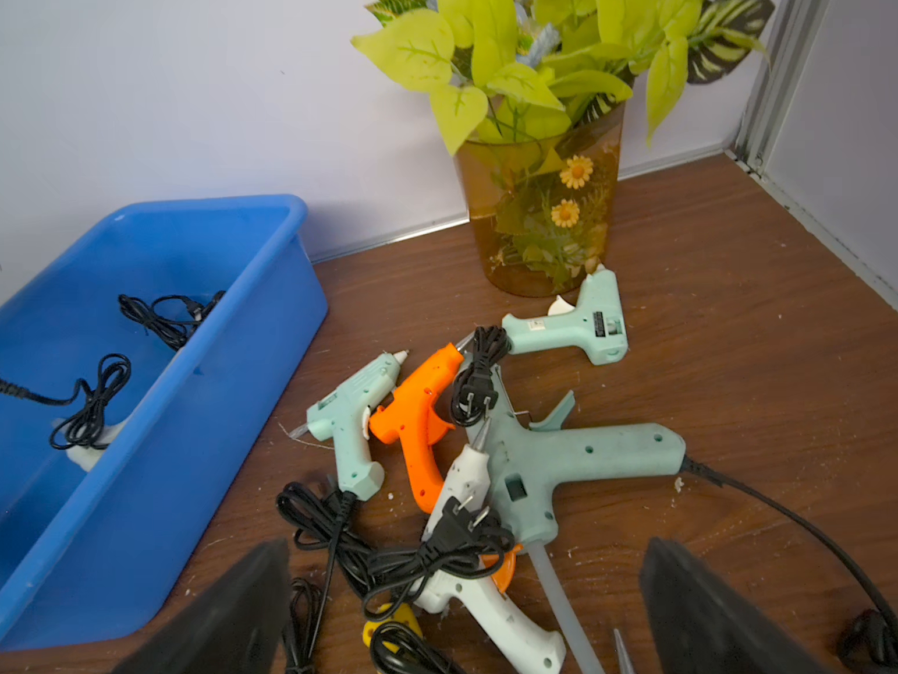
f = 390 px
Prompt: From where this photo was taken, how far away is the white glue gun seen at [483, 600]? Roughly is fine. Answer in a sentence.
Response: Its depth is about 0.25m.

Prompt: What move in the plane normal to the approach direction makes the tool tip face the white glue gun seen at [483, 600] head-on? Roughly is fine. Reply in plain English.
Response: Needs 0.01m to the right and 0.16m down to point at the white glue gun seen at [483, 600].

